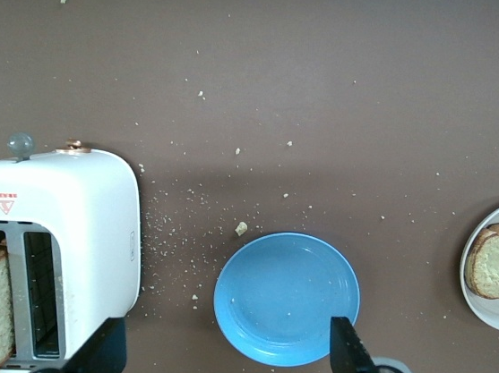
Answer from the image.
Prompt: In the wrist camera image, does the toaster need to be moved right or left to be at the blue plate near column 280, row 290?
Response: Right.

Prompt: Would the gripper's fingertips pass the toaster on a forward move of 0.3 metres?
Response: Yes.

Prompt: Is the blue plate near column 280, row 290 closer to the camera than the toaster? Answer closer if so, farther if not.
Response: Farther.

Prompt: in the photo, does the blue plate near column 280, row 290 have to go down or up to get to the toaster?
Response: Up.

